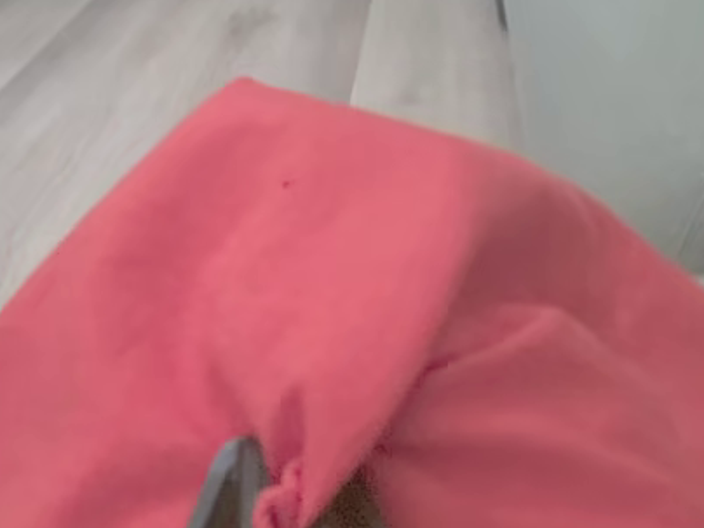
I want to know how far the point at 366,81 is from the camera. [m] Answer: 1.583 m.
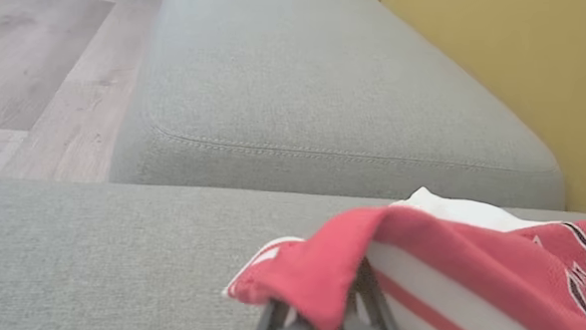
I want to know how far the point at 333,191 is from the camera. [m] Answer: 0.538 m.
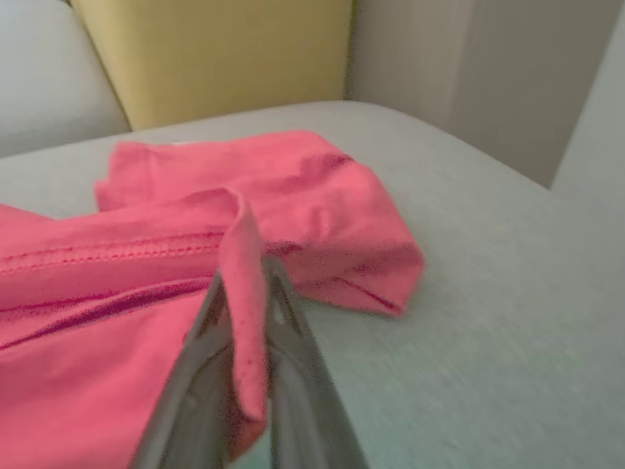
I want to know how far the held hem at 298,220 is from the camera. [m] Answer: 0.201 m.
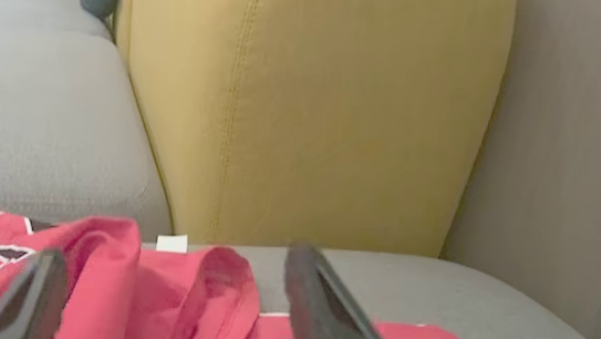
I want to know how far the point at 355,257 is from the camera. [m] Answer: 0.538 m.
